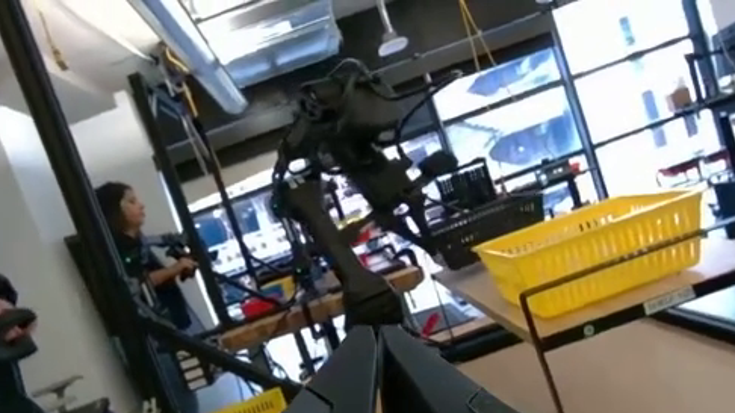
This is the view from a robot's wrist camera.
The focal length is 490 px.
How far to go forward till I'm level with the yellow basket at 622,224 (inches)? Tell me briefly.
=> Around 9.4 in forward.
teleop check: sideways distance from claw to the yellow basket at 622,224 (inches)? Tell me briefly.
=> About 7.4 in right, I think.
